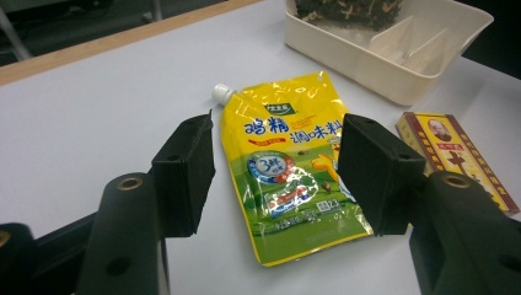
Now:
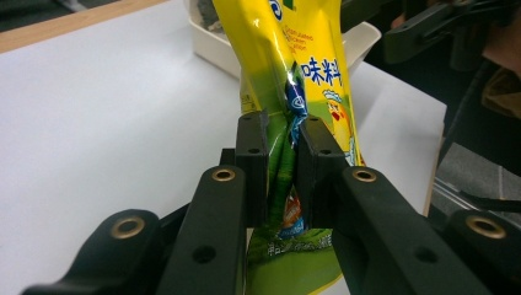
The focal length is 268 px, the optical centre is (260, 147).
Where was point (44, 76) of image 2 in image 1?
[161, 61]
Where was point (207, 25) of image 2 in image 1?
[301, 16]
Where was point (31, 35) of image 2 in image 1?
[149, 31]
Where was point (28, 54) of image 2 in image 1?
[149, 45]
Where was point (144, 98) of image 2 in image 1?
[243, 82]
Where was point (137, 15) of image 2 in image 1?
[232, 14]
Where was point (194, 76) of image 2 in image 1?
[287, 65]
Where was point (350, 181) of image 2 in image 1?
on the gripper
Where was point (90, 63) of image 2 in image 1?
[196, 52]
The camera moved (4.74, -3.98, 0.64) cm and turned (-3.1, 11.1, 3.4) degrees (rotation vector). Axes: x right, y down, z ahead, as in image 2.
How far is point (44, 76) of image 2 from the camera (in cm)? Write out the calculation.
Same point in image 1: (161, 61)
Lens distortion: small
Without the rotation = (161, 61) rotated by (3.1, -11.1, -3.4) degrees = (88, 43)
Disparity in x = 88 − 44 = 44 px
Pixels from centre = 88 − 260 = -172 px
Depth = (focal length × move right − pixels from centre × move ahead) ÷ disparity = (268 × 4.74 − (-172) × 0.64) ÷ 44 = (1270.32 − (-110.08)) ÷ 44 = 1380.4 ÷ 44 = 31.4 cm
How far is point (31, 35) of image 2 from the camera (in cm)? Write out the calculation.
Same point in image 1: (149, 31)
Lens distortion: small
Without the rotation = (149, 31) rotated by (3.1, -11.1, -3.4) degrees = (69, 8)
Disparity in x = 69 − 31 = 38 px
Pixels from centre = 69 − 260 = -191 px
Depth = (focal length × move right − pixels from centre × move ahead) ÷ disparity = (268 × 4.74 − (-191) × 0.64) ÷ 38 = (1270.32 − (-122.24)) ÷ 38 = 1392.56 ÷ 38 = 36.6 cm
